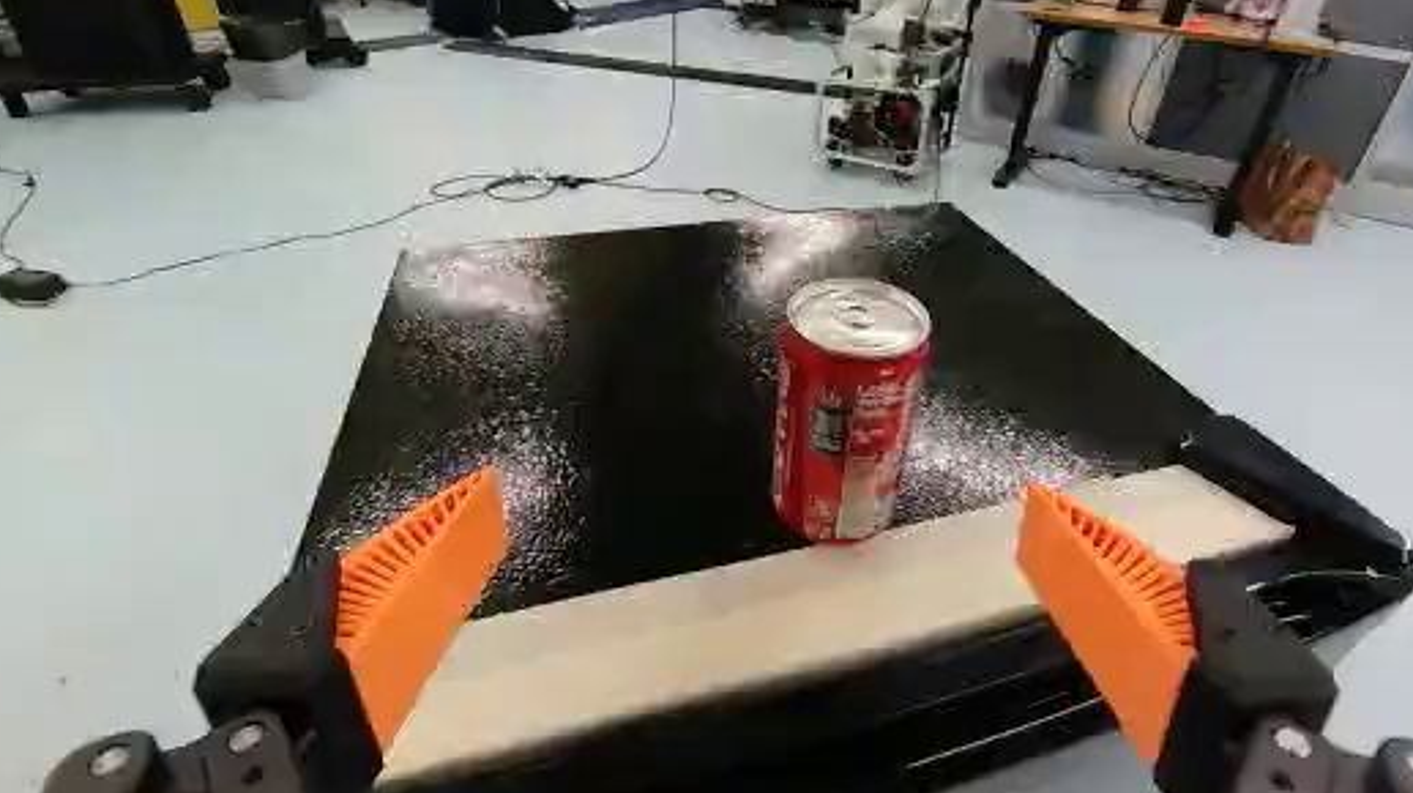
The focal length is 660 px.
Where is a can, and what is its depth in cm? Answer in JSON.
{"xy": [851, 411], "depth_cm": 24.1}
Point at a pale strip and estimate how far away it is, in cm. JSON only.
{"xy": [692, 657], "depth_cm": 24.7}
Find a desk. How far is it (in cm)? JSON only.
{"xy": [1168, 23], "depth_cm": 246.9}
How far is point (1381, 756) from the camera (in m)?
0.10
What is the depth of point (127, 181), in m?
2.50
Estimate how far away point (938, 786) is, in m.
0.24
